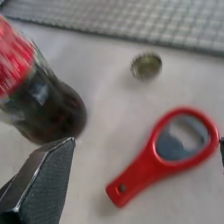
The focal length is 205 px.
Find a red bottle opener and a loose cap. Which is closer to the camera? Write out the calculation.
Red bottle opener: pixel (165, 153), depth: about 15.0 cm
Loose cap: pixel (145, 65), depth: about 18.9 cm
Comparison: 15.0 < 18.9
Closer: red bottle opener
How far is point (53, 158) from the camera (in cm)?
7.6
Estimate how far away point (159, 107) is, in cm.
16.9
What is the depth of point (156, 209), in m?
0.134
